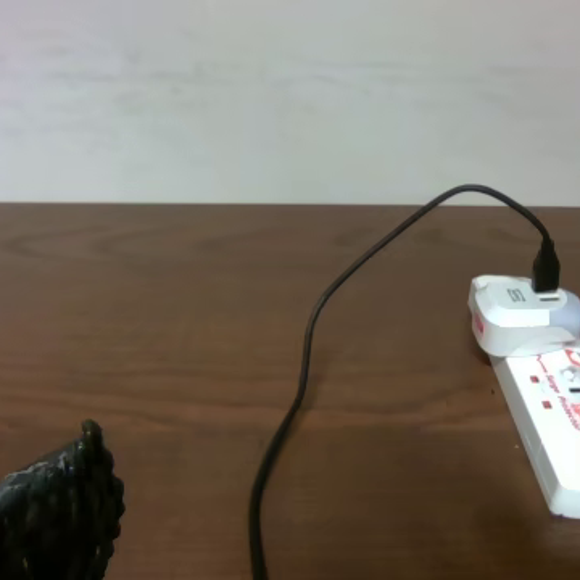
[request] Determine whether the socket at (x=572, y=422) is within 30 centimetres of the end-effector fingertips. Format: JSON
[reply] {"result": true}
